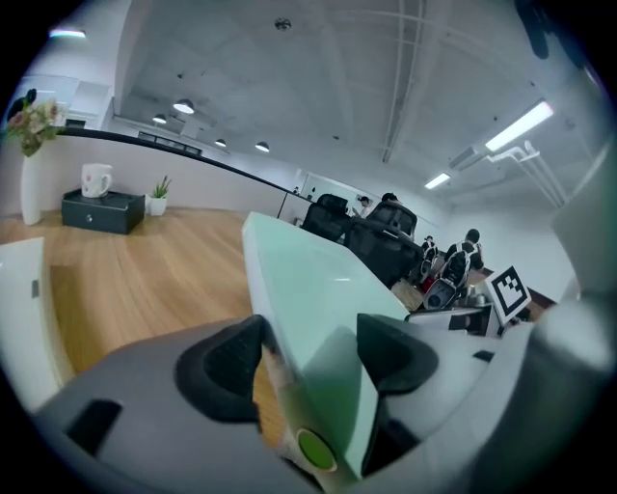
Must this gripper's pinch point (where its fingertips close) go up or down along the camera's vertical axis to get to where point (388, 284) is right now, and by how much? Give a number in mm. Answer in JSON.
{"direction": "down", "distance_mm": 218}

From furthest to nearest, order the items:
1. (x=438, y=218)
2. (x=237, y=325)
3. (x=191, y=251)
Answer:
(x=438, y=218) → (x=191, y=251) → (x=237, y=325)

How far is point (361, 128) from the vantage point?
3.076 meters

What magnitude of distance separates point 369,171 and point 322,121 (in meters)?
2.112

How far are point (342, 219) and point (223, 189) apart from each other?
1065 mm

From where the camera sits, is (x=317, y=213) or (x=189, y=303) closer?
(x=189, y=303)

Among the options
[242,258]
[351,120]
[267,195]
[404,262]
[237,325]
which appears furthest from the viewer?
[351,120]

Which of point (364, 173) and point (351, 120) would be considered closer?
point (351, 120)

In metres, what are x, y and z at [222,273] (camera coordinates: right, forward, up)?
(-0.200, 0.303, -0.066)

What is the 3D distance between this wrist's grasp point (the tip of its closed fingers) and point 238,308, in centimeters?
19.7

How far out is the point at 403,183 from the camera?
403.7cm

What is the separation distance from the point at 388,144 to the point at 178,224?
4550 millimetres

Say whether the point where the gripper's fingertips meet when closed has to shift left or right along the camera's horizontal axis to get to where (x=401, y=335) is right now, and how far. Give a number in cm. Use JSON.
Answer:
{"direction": "right", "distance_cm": 3.5}

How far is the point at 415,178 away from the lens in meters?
3.875

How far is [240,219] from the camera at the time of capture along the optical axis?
2.434 ft

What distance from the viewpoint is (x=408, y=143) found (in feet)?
9.128

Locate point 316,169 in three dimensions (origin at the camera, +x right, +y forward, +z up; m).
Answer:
(0.259, 4.607, 2.572)

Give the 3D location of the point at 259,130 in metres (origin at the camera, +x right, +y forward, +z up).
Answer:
(-1.753, 4.250, 4.074)

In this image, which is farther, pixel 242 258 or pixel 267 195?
pixel 267 195

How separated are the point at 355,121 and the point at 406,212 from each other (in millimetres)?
3604

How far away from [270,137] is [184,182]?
213.13 inches

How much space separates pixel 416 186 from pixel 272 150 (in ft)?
16.853

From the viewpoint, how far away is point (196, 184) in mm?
572

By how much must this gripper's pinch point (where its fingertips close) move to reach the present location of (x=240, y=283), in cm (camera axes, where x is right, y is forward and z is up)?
(-16.1, 19.3, -3.2)

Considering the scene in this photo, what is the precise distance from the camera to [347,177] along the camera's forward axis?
175.89 inches

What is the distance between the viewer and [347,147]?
413.4 centimetres

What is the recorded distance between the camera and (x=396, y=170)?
3972 millimetres
